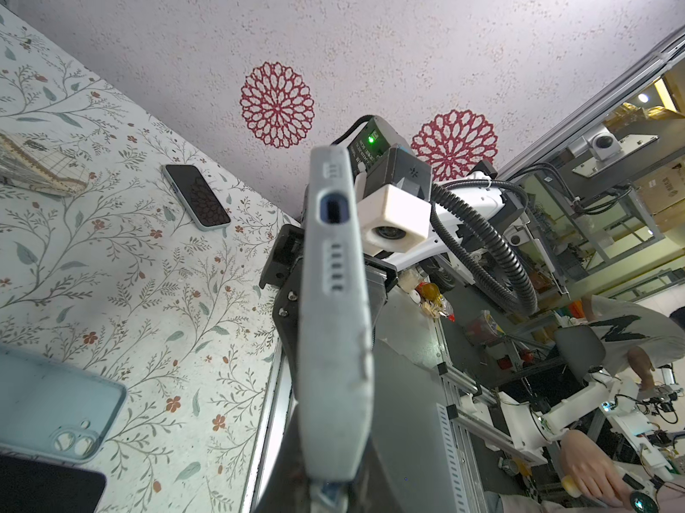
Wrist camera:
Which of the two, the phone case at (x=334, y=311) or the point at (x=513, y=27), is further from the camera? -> point at (x=513, y=27)
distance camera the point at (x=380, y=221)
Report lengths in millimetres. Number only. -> 168
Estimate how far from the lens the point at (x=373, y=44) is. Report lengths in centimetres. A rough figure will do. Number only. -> 57
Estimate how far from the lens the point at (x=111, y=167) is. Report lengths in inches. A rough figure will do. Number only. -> 18
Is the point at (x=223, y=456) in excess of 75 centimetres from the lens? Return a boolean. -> False
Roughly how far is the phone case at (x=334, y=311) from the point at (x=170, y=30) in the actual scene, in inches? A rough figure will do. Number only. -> 29
